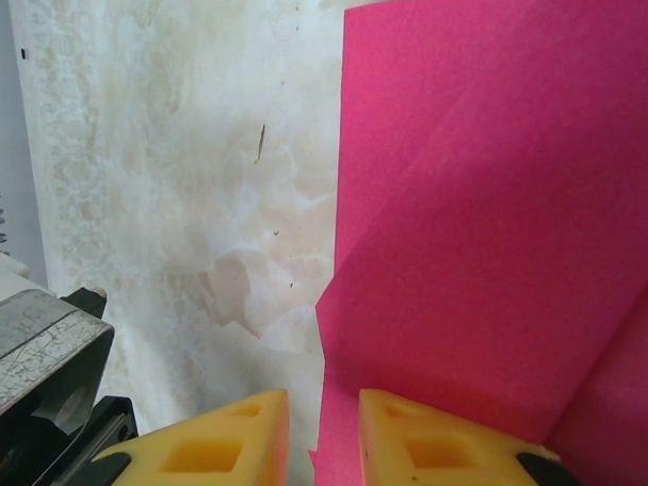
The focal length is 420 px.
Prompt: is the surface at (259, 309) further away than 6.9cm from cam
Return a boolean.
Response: True

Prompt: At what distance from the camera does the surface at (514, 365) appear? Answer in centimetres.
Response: About 7.0cm

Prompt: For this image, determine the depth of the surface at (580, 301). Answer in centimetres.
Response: About 6.2cm

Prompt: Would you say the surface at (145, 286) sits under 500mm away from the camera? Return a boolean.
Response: True

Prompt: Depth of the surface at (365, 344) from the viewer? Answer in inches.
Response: About 3.7in

